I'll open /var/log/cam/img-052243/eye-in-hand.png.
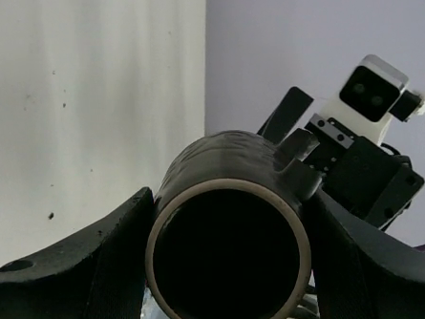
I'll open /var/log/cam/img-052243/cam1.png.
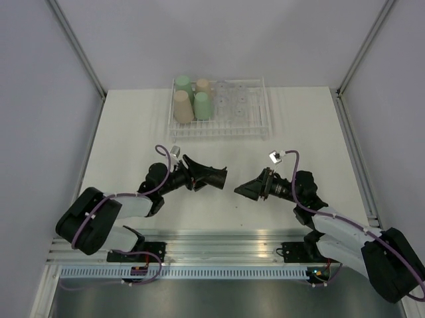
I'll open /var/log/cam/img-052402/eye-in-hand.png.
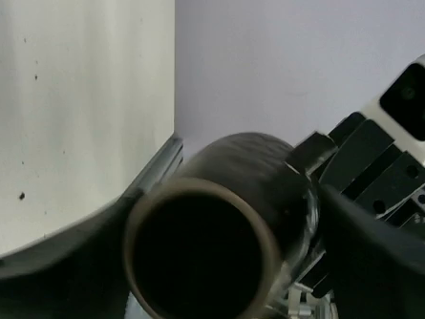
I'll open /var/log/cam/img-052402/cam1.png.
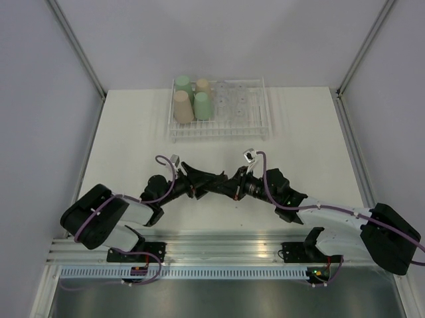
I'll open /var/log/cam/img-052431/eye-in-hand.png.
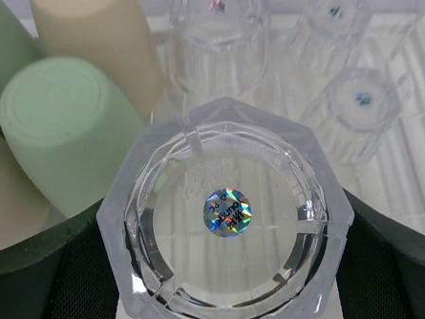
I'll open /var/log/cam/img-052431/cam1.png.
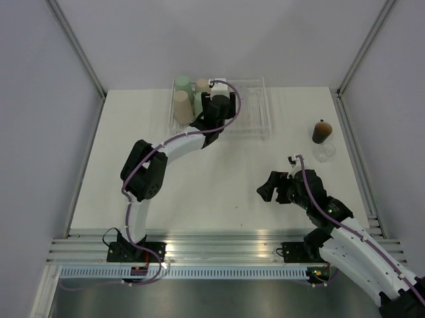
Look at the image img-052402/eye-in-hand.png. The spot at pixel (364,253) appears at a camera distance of 96 mm.
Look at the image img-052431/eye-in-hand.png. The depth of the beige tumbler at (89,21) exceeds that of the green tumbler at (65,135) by 32 mm.
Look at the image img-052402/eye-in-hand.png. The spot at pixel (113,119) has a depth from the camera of 408 mm.
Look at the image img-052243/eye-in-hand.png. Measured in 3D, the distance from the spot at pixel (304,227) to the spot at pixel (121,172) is 297 mm.
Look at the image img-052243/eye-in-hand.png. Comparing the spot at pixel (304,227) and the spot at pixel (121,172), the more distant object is the spot at pixel (121,172).
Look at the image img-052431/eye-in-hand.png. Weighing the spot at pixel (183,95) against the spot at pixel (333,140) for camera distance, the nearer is the spot at pixel (333,140).
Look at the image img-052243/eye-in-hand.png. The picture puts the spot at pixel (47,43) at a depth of 251 mm.
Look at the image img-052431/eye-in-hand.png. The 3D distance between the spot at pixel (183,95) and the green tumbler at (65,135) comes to 118 mm.
